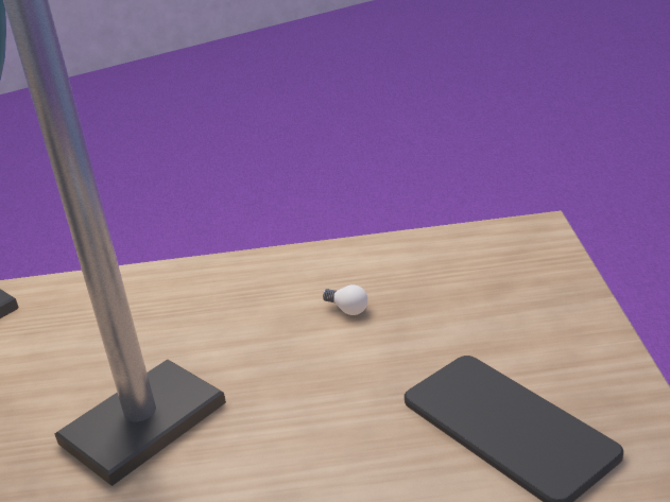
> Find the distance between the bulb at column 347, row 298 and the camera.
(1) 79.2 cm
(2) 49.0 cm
1
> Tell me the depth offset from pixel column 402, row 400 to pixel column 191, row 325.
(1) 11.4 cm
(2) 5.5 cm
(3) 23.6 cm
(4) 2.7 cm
1
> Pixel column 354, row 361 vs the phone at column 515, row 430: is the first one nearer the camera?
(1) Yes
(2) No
2
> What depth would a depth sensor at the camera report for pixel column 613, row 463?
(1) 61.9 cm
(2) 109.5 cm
1
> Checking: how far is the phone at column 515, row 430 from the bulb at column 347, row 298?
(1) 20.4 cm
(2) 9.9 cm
1
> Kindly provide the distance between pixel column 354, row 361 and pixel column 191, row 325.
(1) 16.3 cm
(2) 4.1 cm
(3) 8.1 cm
1
